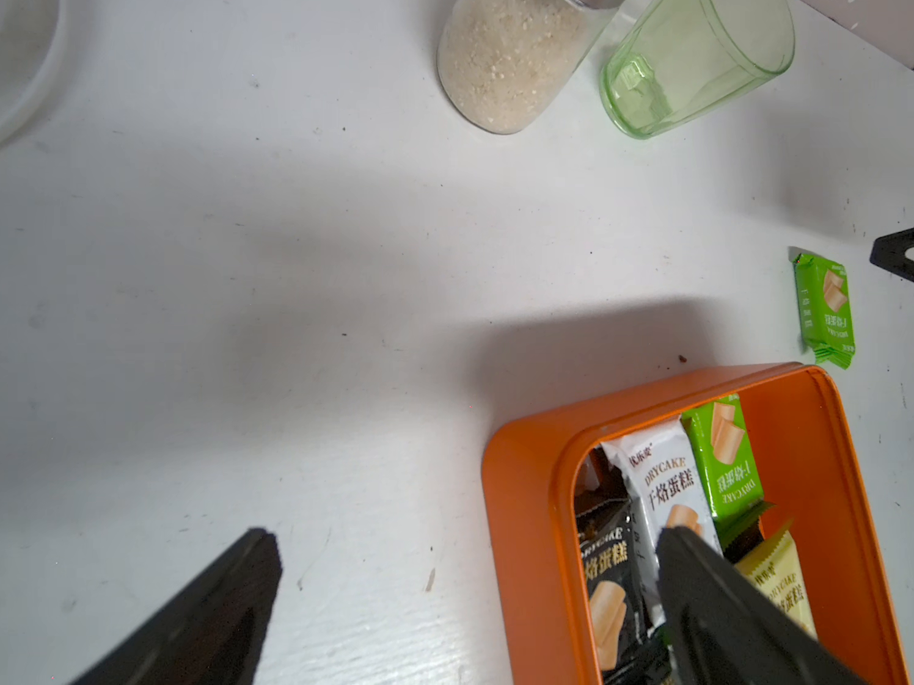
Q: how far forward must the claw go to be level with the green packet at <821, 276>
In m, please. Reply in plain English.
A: The green packet at <821, 276> lies ahead of the gripper tips, along the gripper axis, by 0.228 m.
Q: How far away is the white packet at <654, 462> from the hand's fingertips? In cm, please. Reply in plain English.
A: From the end effector fingertips to the white packet at <654, 462> it is 12.3 cm.
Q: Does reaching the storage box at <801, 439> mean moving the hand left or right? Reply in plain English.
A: From the hand's current position, the storage box at <801, 439> is to the right.
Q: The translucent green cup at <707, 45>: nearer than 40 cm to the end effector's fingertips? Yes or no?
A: yes
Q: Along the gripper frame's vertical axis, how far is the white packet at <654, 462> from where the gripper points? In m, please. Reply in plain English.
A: For the arm to point straight at the white packet at <654, 462>, its up/down shift in gripper coordinates is 0.053 m down.
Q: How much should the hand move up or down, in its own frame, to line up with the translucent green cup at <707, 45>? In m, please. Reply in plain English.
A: The gripper's vertical error to the translucent green cup at <707, 45>, expressed in its own frame, is 0.106 m up.
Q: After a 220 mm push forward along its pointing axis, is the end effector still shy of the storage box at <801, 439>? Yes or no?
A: no
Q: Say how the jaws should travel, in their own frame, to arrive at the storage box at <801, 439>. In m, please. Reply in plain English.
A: Measured from the fingertips in the gripper frame, the storage box at <801, 439> lies 0.187 m right, 0.077 m down and 0.114 m forward.
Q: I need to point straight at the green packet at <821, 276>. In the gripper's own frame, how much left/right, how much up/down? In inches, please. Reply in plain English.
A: To line the gripper up with the green packet at <821, 276> in its own frame, it should move 10.6 in right and 1.2 in down.
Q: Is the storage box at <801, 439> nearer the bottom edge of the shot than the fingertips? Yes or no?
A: No.
